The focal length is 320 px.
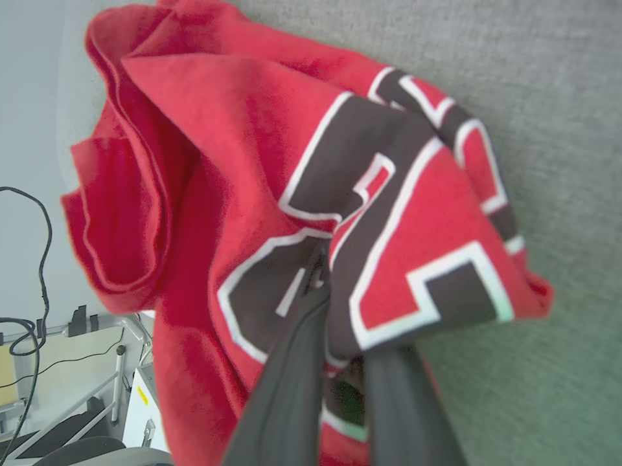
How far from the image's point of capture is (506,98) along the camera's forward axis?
0.087 meters

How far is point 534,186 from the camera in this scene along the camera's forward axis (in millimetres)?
84

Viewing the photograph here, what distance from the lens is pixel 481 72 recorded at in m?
0.092

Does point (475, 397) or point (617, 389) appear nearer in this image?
point (617, 389)

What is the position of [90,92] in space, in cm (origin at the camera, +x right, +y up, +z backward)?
(-23.4, 14.9, -34.5)

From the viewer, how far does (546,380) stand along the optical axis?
0.086 m

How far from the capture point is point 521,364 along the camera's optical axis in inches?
3.54

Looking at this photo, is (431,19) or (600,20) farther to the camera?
(431,19)

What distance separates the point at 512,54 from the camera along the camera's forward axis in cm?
8.6

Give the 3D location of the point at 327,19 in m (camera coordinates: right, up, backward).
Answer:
(0.007, 0.090, -0.130)

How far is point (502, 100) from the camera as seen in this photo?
8.8 centimetres

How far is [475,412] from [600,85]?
0.105 meters

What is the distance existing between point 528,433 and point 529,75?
0.108 m

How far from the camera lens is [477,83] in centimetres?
9.3

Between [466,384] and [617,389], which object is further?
[466,384]

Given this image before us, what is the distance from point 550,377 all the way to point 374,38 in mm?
129

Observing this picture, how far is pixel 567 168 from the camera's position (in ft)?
0.257

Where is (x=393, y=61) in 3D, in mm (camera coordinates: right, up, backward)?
(30, 63, -111)

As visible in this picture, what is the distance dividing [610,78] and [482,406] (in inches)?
4.07
